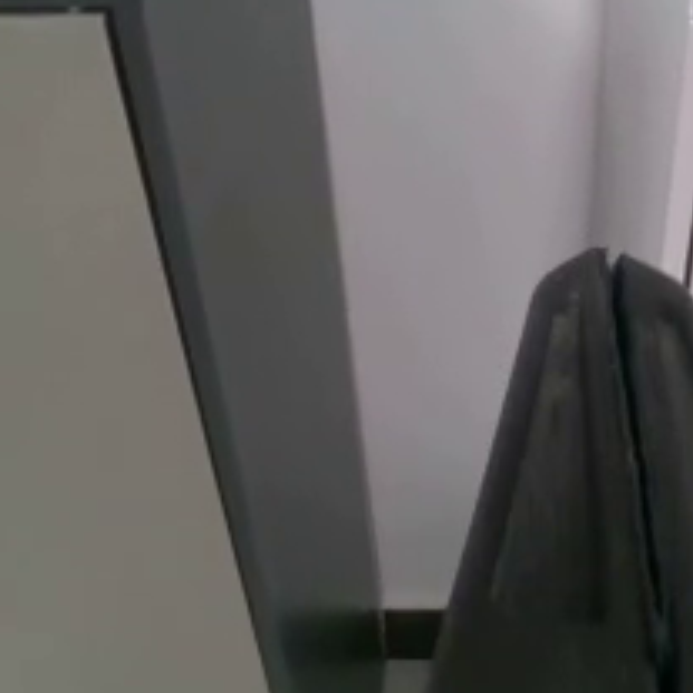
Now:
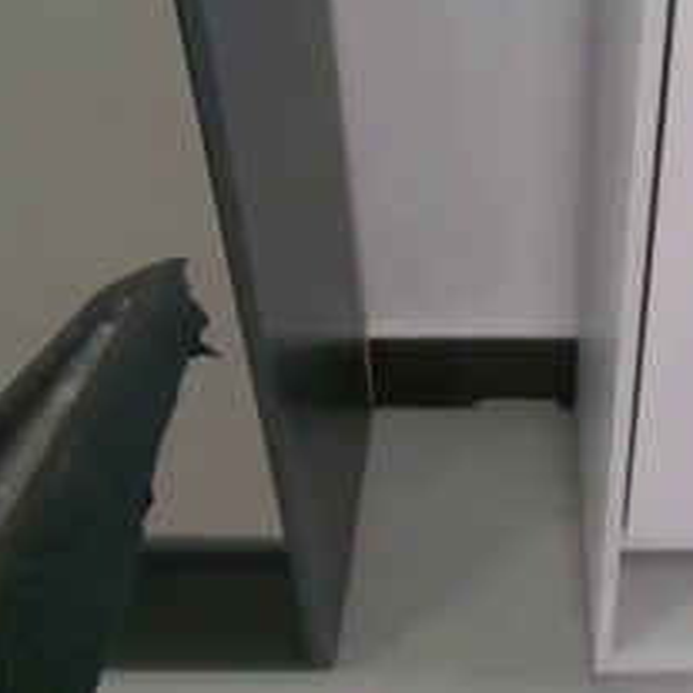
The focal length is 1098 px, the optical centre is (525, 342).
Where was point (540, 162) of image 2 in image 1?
[528, 219]
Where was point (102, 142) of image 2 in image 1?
[91, 219]
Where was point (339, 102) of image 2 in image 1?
[333, 165]
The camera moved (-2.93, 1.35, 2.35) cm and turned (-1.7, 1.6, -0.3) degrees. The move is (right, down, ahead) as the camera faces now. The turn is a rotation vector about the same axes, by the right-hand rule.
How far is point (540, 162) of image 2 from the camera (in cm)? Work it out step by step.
Match in image 1: (528, 219)
Lens distortion: small
Corrected for the turn = (528, 219) rotated by (1.7, -1.6, 0.3) degrees = (498, 186)
Disparity in x = 498 − 540 = -42 px
Pixels from centre = 498 − 525 = -27 px
Depth = (focal length × move right − pixels from centre × move ahead) / disparity = (1098 × (-2.93) − (-27) × 2.35) / (-42) = (-3217.14 − (-63.45)) / (-42) = -3153.69 / (-42) = 75.1 cm
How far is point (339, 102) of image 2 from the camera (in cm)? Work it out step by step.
Match in image 1: (333, 165)
Lens distortion: small
Corrected for the turn = (333, 165) rotated by (1.7, -1.6, 0.3) degrees = (301, 129)
Disparity in x = 301 − 339 = -38 px
Pixels from centre = 301 − 525 = -224 px
Depth = (focal length × move right − pixels from centre × move ahead) / disparity = (1098 × (-2.93) − (-224) × 2.35) / (-38) = (-3217.14 − (-526.4)) / (-38) = -2690.74 / (-38) = 70.8 cm
